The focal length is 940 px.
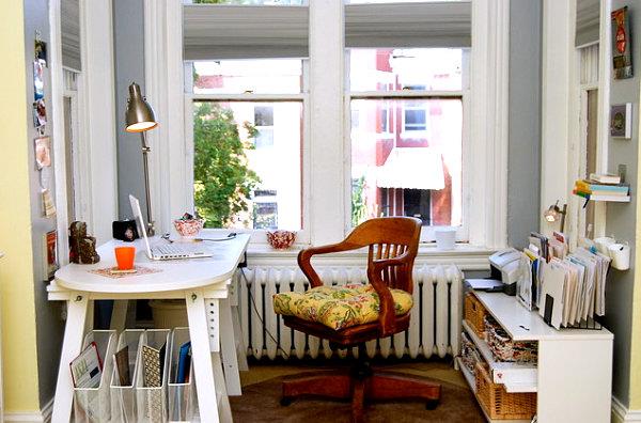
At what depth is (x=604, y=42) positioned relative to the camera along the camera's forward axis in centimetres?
388

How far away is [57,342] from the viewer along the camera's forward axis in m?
3.79

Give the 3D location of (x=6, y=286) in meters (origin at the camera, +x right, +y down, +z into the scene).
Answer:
(-1.19, 0.29, 3.56)

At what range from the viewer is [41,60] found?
3645 millimetres

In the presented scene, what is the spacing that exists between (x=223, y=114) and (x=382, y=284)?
5.08ft

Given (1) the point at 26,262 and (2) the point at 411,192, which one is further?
(2) the point at 411,192

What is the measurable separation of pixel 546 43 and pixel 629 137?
1.22m

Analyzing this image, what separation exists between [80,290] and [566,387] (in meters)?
1.92

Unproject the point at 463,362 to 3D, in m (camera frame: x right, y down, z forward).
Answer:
(0.72, 0.76, 4.70)

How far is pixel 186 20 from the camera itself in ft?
15.9

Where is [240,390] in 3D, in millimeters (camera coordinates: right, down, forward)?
(-379, 852, 4453)

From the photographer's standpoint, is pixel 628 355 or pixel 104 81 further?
pixel 104 81

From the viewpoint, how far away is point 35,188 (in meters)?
3.59

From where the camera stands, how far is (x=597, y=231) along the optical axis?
394 cm

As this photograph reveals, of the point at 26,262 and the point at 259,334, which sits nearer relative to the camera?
the point at 26,262

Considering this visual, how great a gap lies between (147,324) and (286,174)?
42.5 inches

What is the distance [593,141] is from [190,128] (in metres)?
2.06

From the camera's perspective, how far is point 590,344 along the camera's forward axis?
3693mm

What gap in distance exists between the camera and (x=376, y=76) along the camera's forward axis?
4.95 meters

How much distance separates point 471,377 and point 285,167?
1.48 meters

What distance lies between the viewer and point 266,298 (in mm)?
4809
